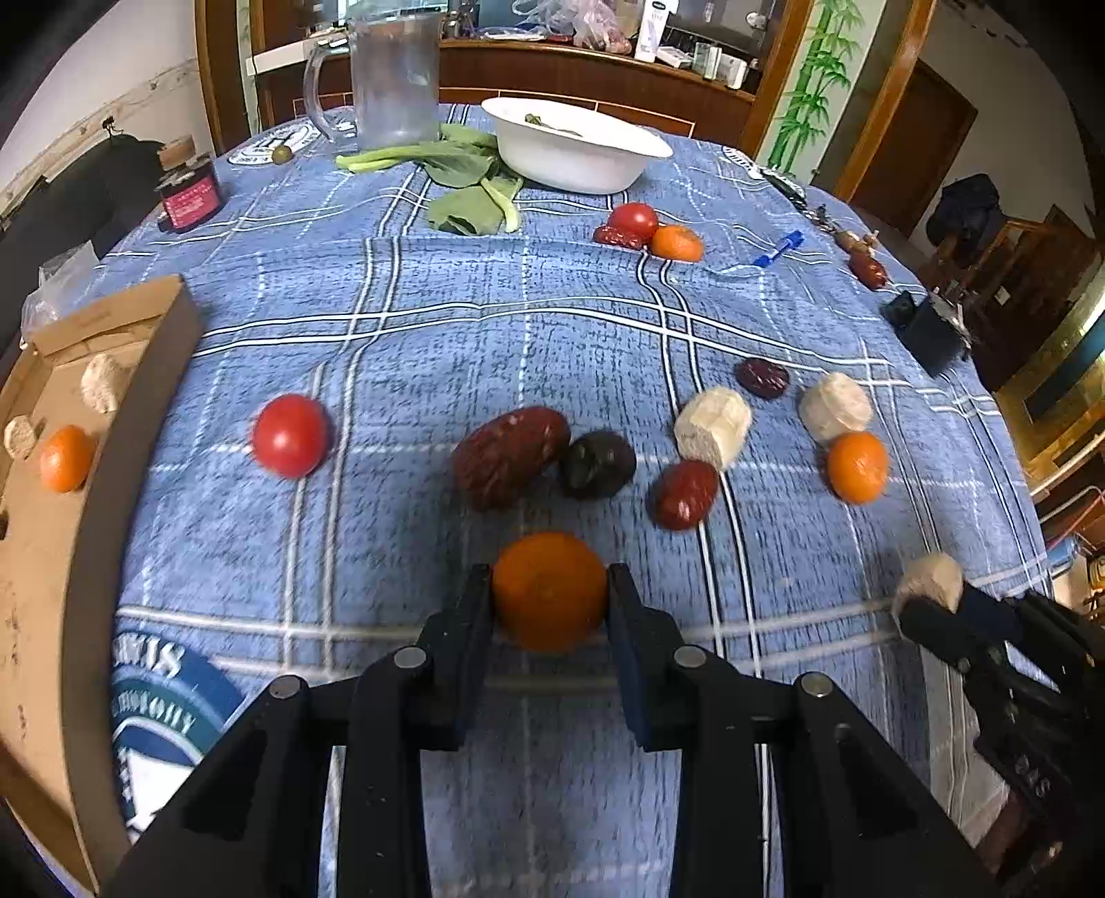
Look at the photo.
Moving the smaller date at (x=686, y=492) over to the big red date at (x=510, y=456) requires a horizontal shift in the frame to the left.
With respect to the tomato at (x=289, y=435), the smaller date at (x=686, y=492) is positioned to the right in the frame.
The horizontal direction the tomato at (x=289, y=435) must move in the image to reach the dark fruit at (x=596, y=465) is right.
